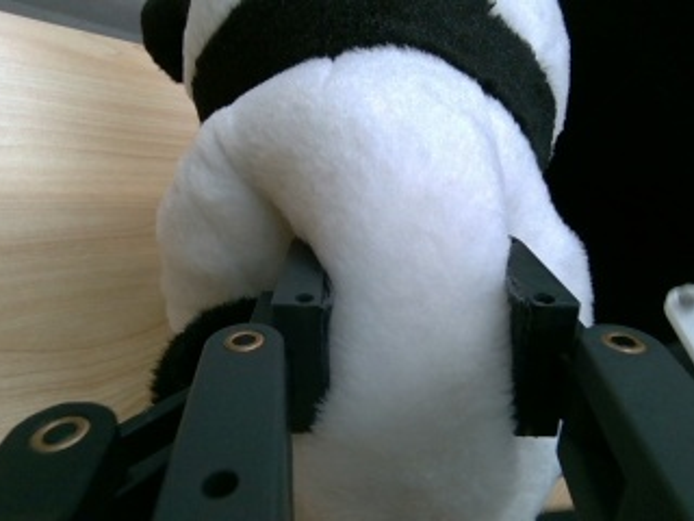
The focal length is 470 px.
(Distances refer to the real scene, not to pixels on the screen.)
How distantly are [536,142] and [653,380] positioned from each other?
78 millimetres

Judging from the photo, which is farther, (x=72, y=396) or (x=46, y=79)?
(x=46, y=79)

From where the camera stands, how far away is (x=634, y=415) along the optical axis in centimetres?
5.7

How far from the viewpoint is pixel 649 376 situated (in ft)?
0.210

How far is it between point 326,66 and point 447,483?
8.3cm

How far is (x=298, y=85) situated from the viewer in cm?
9.1

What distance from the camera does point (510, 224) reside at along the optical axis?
4.18 inches

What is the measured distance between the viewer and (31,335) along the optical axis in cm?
19.3

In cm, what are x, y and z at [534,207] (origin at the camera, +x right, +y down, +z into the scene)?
(4.5, -1.3, 11.3)

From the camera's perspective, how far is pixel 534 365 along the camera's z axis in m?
0.080

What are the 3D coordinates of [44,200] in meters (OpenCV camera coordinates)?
(-0.152, -0.030, 0.238)

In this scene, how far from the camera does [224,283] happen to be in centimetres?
11.2

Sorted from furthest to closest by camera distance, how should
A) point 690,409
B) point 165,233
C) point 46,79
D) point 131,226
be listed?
point 46,79
point 131,226
point 165,233
point 690,409

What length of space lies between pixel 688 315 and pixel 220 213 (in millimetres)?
126

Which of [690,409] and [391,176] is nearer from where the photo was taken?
[690,409]

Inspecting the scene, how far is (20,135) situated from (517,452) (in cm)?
28.9

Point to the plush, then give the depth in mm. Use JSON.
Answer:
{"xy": [406, 196], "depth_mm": 84}

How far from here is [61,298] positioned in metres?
0.211
